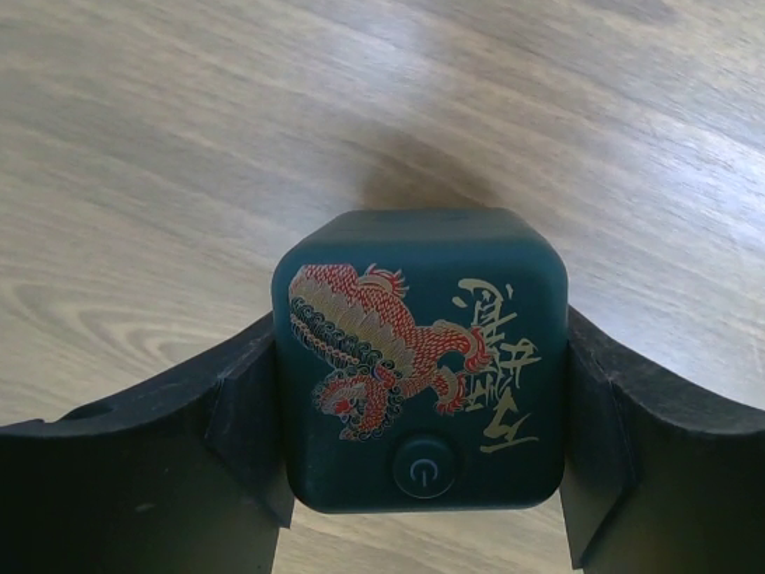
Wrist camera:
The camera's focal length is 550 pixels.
distance from camera to the dragon-printed green cube plug located at x=422, y=318?

about 98 millimetres

